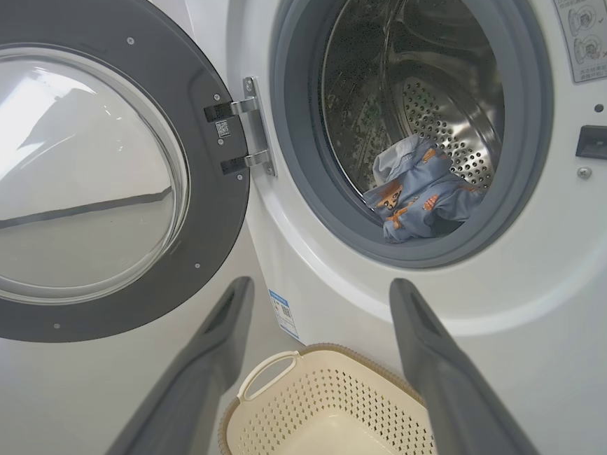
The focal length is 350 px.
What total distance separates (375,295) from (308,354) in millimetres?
158

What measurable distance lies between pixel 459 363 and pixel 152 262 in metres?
0.49

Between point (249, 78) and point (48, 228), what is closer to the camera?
point (48, 228)

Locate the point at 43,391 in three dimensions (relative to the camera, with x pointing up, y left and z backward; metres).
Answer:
(-0.361, 0.577, -0.718)

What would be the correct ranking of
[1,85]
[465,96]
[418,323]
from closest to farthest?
1. [418,323]
2. [1,85]
3. [465,96]

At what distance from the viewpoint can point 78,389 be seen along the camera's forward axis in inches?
28.44

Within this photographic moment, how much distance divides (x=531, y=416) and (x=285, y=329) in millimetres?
505

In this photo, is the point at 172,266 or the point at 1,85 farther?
the point at 172,266

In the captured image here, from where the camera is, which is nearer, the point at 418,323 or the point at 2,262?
the point at 418,323

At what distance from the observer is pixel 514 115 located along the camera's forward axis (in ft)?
0.86

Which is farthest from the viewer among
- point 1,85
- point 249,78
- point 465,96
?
point 465,96

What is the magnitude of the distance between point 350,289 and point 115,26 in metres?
0.44

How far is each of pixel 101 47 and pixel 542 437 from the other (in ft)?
2.13

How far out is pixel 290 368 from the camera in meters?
0.54

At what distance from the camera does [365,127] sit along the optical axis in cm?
71.7

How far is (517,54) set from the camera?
0.807 ft

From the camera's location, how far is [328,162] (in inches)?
20.93

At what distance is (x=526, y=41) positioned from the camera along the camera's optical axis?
0.790ft

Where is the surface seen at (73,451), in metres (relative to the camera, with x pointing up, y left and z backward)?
(-0.403, 0.417, -0.574)

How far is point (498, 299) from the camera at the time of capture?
12.98 inches

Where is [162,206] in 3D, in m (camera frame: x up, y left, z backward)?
(0.028, 0.195, -0.475)

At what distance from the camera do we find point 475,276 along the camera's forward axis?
1.137 ft

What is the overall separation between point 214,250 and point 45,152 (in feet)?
0.79
